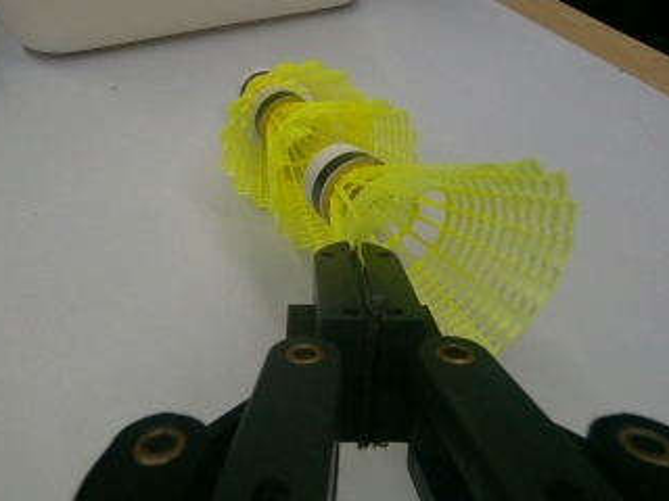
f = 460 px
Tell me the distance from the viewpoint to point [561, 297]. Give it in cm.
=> 18.8 centimetres
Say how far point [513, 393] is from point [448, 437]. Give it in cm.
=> 1.1 centimetres
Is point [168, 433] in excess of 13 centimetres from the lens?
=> no
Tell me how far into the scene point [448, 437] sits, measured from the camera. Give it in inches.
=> 2.4 inches
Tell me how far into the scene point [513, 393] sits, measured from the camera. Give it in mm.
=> 65 millimetres
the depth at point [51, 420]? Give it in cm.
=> 13.9 centimetres
